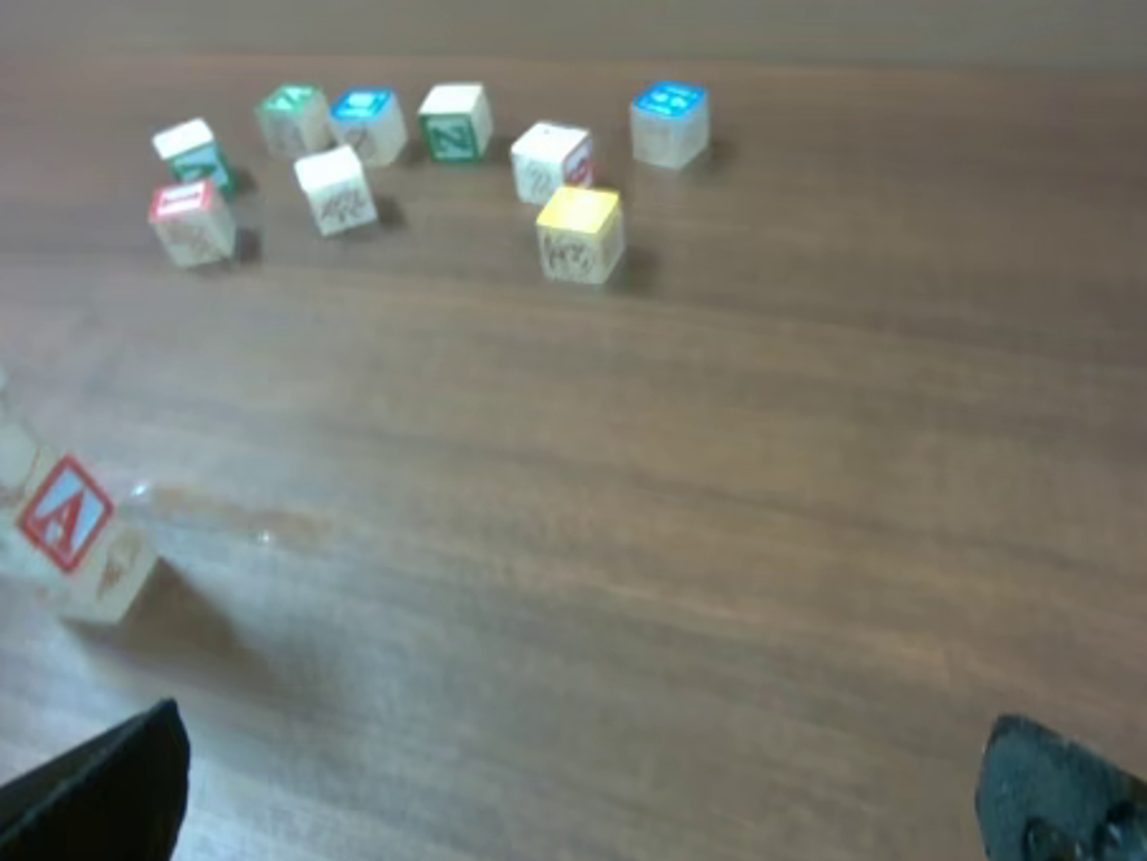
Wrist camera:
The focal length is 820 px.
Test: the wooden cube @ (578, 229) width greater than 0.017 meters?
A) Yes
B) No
A)
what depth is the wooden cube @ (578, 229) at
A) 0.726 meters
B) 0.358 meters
B)
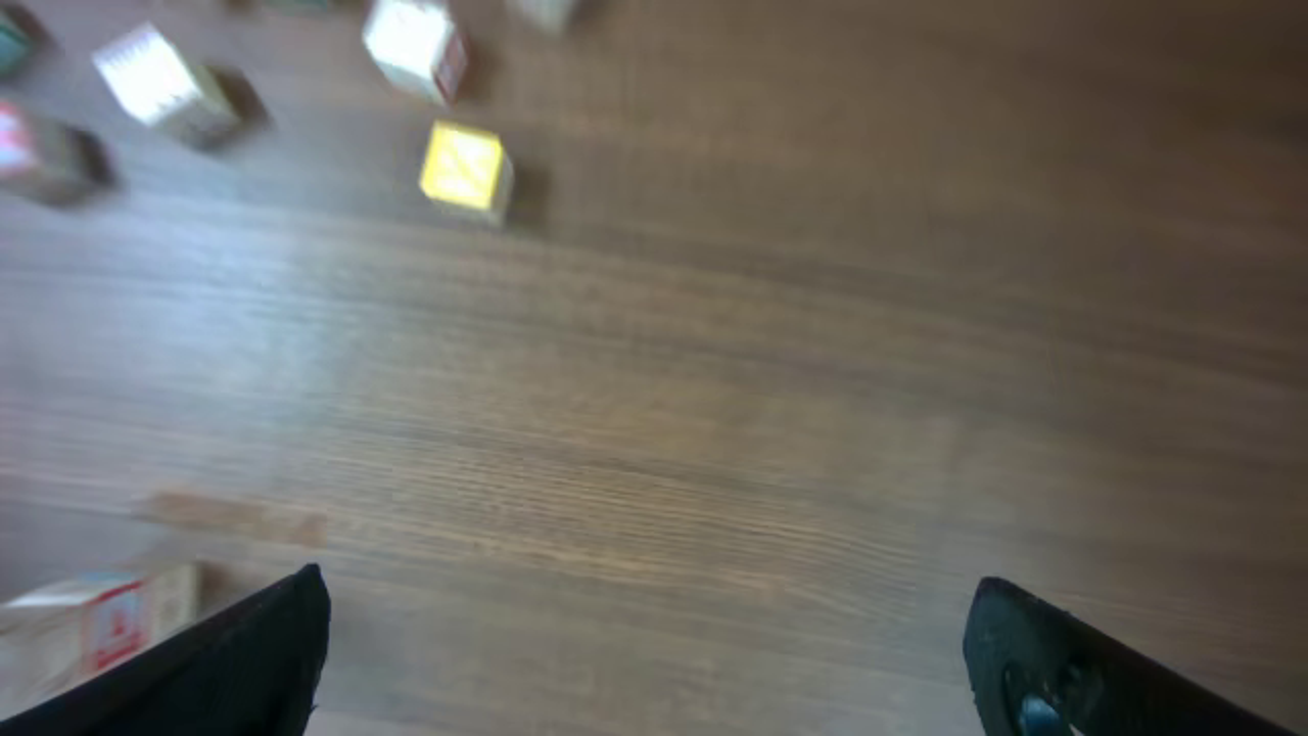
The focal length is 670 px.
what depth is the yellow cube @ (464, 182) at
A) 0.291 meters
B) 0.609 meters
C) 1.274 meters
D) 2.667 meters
A)
